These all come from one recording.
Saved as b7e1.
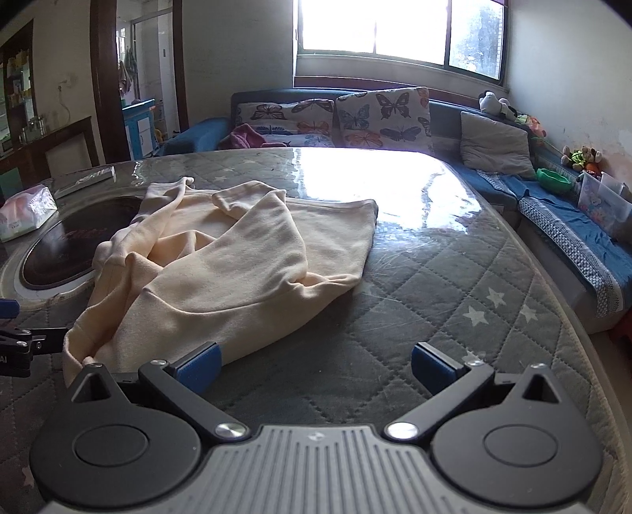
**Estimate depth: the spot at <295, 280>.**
21.3 cm

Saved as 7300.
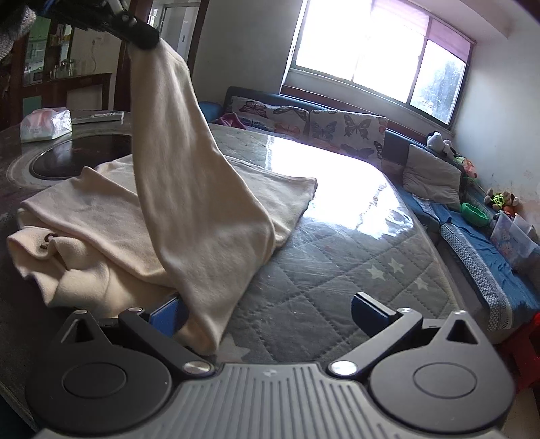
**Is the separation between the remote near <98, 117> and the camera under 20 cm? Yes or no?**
No

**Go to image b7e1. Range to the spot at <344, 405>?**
16.6 cm

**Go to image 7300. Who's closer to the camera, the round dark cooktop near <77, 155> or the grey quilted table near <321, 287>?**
The grey quilted table

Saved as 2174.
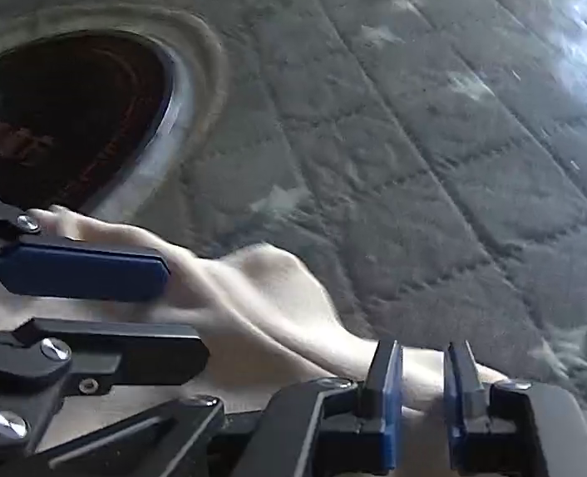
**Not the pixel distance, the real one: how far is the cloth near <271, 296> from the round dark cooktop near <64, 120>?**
21.4 cm

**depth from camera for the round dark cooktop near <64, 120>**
34.9 cm

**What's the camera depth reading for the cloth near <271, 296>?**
20.6 cm

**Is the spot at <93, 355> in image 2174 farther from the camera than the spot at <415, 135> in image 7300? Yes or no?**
No

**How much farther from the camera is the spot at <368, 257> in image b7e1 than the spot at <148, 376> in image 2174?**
11.0 cm

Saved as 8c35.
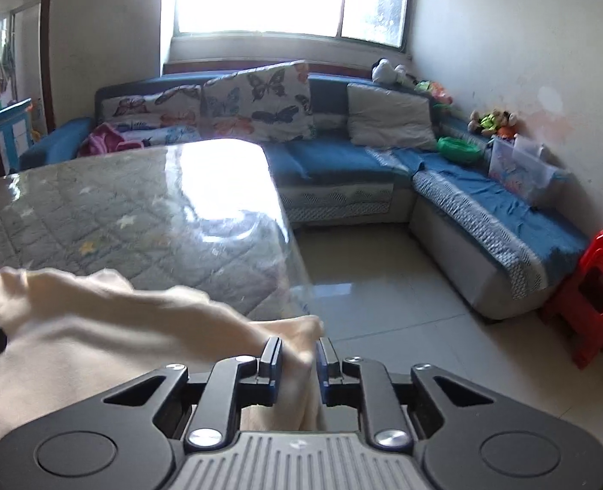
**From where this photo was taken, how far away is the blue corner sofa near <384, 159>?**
162.7 cm

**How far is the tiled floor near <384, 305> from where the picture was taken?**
121.0 cm

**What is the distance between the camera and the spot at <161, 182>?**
41.1 cm

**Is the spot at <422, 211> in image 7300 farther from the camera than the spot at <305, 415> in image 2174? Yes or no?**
Yes

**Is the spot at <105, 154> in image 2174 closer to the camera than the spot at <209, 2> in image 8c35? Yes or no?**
Yes

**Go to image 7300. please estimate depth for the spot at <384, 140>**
176.6 cm

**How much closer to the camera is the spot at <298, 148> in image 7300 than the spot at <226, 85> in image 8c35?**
104.4 cm

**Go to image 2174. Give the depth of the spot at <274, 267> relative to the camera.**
21.3 cm

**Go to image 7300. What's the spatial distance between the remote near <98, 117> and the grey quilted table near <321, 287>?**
70.1 cm

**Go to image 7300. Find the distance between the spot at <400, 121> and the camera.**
234.7 cm

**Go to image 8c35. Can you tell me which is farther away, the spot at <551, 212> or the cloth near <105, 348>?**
The spot at <551, 212>

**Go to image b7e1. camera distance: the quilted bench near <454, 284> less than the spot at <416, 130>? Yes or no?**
Yes

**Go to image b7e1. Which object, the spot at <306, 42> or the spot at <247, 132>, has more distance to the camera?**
The spot at <306, 42>

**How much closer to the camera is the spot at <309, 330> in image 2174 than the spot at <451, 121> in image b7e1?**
152.5 cm

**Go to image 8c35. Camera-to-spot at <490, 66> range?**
166.8 cm

